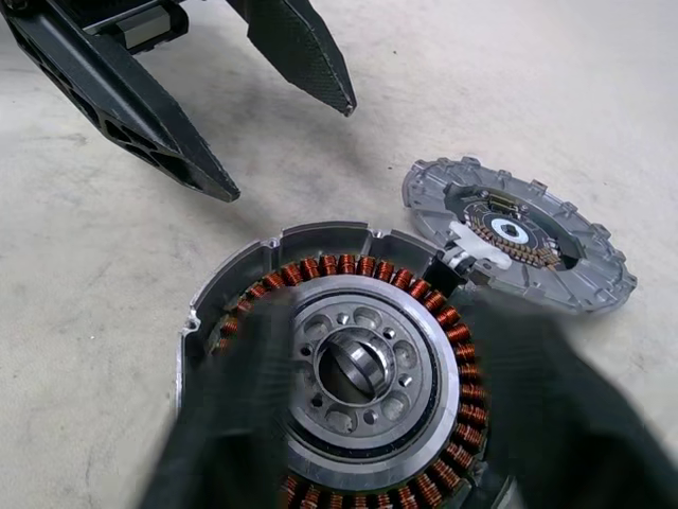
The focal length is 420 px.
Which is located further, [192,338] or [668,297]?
[668,297]

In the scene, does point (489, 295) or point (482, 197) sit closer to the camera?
point (489, 295)

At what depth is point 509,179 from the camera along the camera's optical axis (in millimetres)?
183

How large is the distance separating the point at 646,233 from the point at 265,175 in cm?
17.2

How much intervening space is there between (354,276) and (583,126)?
187mm

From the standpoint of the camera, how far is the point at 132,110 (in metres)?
0.109

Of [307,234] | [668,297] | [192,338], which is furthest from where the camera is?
[668,297]

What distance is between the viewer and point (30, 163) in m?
0.159

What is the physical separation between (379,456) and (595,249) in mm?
116

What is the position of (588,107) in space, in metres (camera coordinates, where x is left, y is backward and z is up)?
(-0.151, -0.244, 0.087)

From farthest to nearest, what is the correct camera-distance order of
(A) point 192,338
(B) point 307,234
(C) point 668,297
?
1. (C) point 668,297
2. (B) point 307,234
3. (A) point 192,338

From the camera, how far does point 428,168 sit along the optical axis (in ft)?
0.549

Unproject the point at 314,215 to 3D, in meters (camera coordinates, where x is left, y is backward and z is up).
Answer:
(0.008, -0.166, 0.016)

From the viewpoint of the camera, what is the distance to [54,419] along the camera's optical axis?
4.37 inches

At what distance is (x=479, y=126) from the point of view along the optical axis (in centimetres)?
21.7

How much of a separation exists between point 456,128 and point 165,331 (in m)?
0.168

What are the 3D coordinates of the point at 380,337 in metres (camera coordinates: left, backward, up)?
(-0.013, -0.116, -0.023)

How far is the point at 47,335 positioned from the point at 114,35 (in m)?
0.095

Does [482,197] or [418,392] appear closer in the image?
[418,392]

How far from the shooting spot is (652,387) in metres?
0.142

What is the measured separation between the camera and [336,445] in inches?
3.91

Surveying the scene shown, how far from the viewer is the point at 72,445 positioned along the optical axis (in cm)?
10.8

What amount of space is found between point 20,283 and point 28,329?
0.017 m
